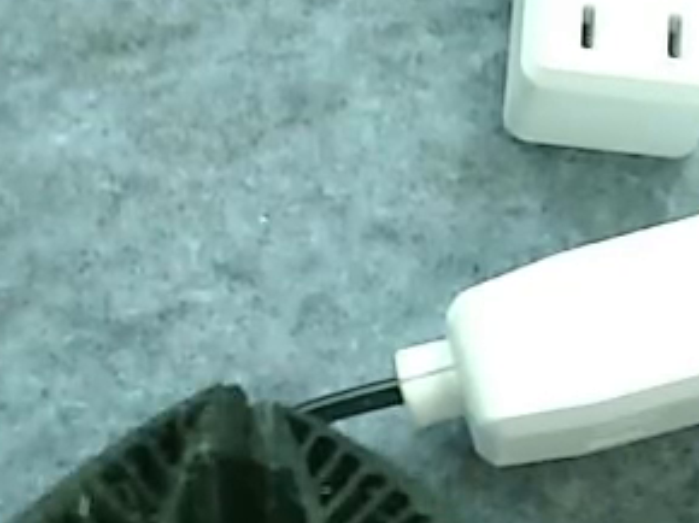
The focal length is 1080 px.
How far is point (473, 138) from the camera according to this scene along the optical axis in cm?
16.7

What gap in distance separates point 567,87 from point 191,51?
61mm

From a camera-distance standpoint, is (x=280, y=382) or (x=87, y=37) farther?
(x=87, y=37)

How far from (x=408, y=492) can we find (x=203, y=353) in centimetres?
5.8

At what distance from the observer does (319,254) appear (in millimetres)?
161

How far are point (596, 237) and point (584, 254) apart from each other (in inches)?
1.10

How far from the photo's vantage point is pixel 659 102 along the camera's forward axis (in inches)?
5.93

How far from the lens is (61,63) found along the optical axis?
17.4 centimetres

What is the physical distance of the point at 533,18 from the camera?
15.2 cm

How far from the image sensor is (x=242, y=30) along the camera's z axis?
0.574 feet

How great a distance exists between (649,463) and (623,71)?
0.054m

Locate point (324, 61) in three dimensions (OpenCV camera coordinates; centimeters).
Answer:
(-0.4, -3.2, 17.2)

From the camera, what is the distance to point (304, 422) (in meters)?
0.120

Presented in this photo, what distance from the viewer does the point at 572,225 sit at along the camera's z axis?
0.530ft

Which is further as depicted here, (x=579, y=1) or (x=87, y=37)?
(x=87, y=37)

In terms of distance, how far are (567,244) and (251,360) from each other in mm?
49

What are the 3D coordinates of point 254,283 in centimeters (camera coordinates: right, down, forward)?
(-1.4, 0.3, 16.0)

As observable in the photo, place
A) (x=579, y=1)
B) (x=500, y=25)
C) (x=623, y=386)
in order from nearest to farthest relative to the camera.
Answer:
(x=623, y=386), (x=579, y=1), (x=500, y=25)

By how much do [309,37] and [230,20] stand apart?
1.3 centimetres

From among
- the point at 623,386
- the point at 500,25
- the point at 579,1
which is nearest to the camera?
the point at 623,386

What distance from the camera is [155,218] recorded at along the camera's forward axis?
0.164 metres

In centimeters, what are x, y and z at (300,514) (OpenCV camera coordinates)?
(-0.5, 2.4, 10.6)

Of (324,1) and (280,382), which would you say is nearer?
(280,382)
